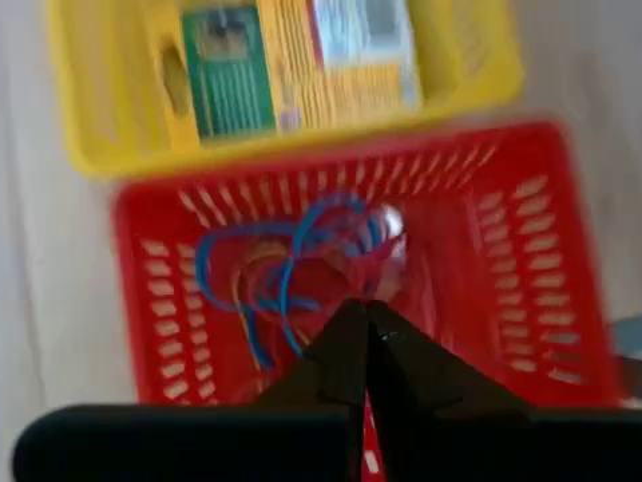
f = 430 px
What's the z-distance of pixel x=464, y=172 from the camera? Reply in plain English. The photo places pixel x=464, y=172 at a depth of 17.5 centimeters.
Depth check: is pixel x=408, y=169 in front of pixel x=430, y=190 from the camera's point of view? Yes
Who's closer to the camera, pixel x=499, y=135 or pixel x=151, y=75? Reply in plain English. Depth-wise, of pixel x=499, y=135 and pixel x=151, y=75, the nearer is pixel x=499, y=135.
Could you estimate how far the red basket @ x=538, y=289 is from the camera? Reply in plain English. From where the picture was taken, the red basket @ x=538, y=289 is about 16.4 centimeters away.
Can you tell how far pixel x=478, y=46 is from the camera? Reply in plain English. Pixel x=478, y=46 sits 16.0 centimeters from the camera.
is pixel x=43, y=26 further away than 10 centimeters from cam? Yes
